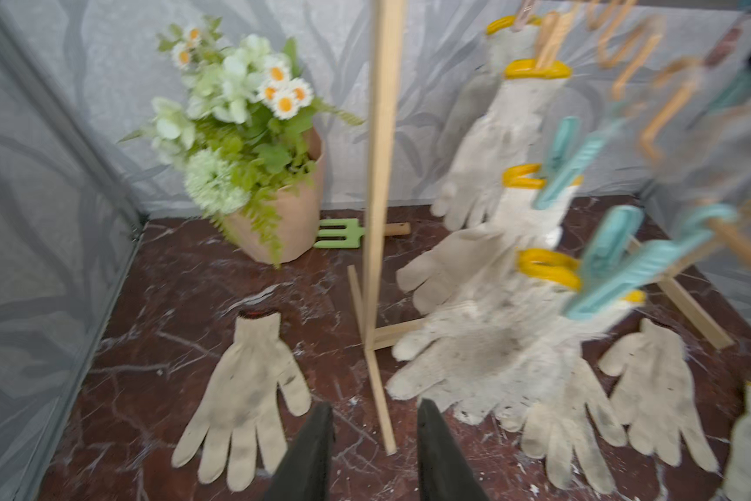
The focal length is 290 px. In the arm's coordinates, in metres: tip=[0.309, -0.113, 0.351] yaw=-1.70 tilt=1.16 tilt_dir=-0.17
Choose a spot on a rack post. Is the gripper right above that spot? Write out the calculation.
Rack post: pixel (376, 170)
Going straight down, the gripper lands at: (347, 483)
Gap right in the image ≈ 0.004 m
Gap up in the image ≈ 0.148 m
Image right, in the arm's axes = (cos(yaw), sin(yaw)) = (cos(-1.70), sin(-1.70)) = (-0.129, -0.992)
Image up, in the arm's axes = (-sin(yaw), cos(yaw)) = (0.992, -0.129)
Move = gap right × image right + gap up × image up = 0.004 × (-0.129, -0.992) + 0.148 × (0.992, -0.129) = (0.146, -0.023) m
New position = tip + move = (0.309, -0.113) + (0.146, -0.023) = (0.455, -0.136) m
Distance to move = √(0.146² + (-0.023)²) = 0.148 m
Lined up (within 0.02 m)? 0.148 ≥ 0.02, so no
